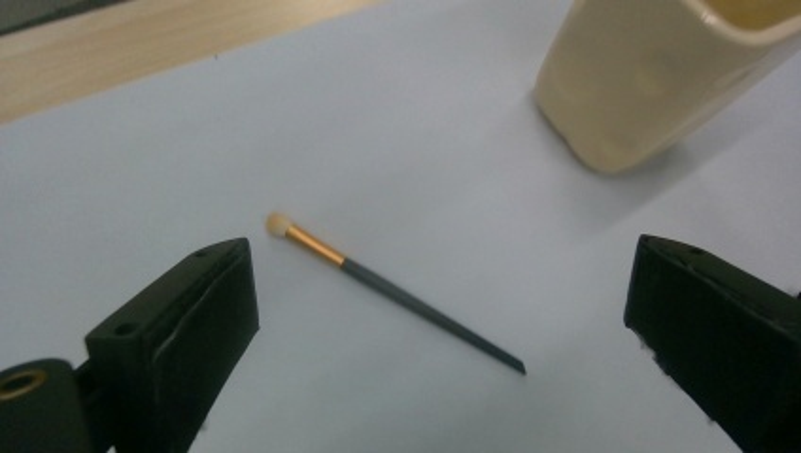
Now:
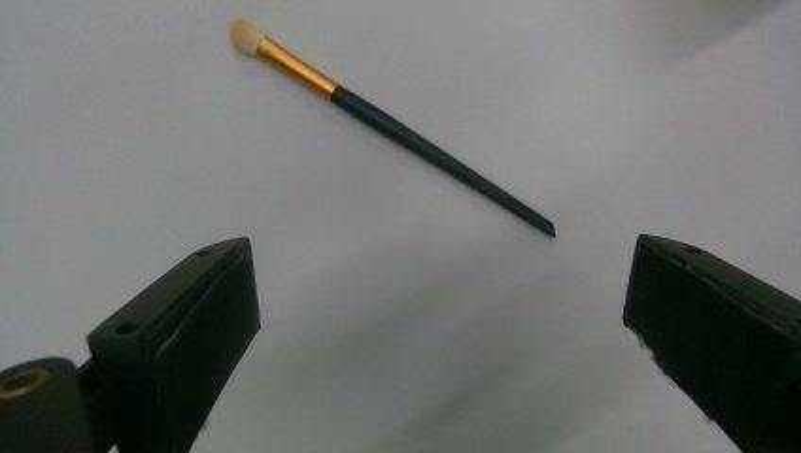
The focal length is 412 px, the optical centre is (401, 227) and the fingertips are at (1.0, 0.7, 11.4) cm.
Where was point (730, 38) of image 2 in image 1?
[641, 208]
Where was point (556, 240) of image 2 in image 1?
[527, 377]
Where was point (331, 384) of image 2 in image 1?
out of view
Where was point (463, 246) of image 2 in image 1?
[449, 385]
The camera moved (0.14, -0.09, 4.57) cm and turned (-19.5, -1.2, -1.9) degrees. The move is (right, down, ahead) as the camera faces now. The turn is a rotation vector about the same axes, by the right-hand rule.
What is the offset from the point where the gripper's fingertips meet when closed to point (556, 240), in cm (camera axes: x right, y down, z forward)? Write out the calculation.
Match in image 1: (527, 377)
Lens distortion: small
With the camera's turn undone = (527, 377) rotated by (19.5, 1.2, 1.9) degrees = (526, 235)
Shift in x = 526 − 556 = -30 px
Pixels from centre = 526 − 401 = 125 px
Depth = (focal length × move right − pixels from centre × move ahead) / shift = (412 × 0.14 − 125 × 4.57) / (-30) = (57.68 − 571.25) / (-30) = -513.57 / (-30) = 17.1 cm
Right of the camera = (x − centre x) × depth / focal length = (556 − 401) × 17.1 / 412 = 6.4 cm
Down from the camera = (y − centre y) × depth / focal length = (240 − 227) × 17.1 / 412 = 0.5 cm
Offset = (right, down, depth) − fingertips = (6.4, 0.5, 17.1) − (1.0, 0.7, 11.4) = (5.4, -0.2, 5.7) cm
Between the fingers? no
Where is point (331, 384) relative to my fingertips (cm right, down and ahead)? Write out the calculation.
Match in image 1: out of view, so can't triangulate
Depth ≈ 16.7 cm
Right of the camera = (x − centre x) × depth / focal length = (331 − 401) × 16.7 / 412 = -2.8 cm
Down from the camera = (y − centre y) × depth / focal length = (384 − 227) × 16.7 / 412 = 6.4 cm
Offset = (right, down, depth) − fingertips = (-2.8, 6.4, 16.7) − (1.0, 0.7, 11.4) = (-3.8, 5.7, 5.3) cm
Between the fingers? no
